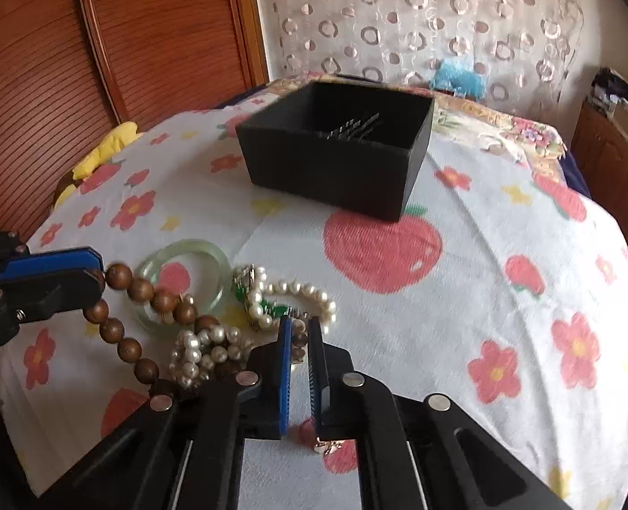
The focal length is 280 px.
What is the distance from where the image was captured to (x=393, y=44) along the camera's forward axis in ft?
4.721

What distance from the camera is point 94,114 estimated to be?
58.4cm

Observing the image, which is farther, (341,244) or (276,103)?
(276,103)

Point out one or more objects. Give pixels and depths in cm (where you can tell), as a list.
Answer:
- wooden wardrobe [77, 66]
- pearl strand [301, 289]
- black open box [328, 169]: 17.4 cm
- pale green jade bangle [220, 263]
- yellow cushion [108, 148]: 47.8 cm
- brown wooden bead string [140, 289]

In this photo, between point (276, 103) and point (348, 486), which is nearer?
point (348, 486)

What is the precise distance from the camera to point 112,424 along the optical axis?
0.103m

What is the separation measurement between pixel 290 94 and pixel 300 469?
0.276 m

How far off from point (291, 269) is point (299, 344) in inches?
2.39

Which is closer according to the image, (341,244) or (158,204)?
(341,244)

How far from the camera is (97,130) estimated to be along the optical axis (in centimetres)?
62.4

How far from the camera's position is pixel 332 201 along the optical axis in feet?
0.639

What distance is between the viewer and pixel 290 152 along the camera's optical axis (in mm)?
178

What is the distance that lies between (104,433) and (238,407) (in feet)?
0.400

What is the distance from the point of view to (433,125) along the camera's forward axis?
2.888 feet

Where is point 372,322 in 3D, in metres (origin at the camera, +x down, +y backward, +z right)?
(0.036, -0.140, 0.031)

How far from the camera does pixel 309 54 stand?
173.5cm

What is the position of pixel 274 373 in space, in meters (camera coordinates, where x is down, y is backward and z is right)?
(0.039, -0.083, -0.013)

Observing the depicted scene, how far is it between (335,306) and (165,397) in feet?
0.332
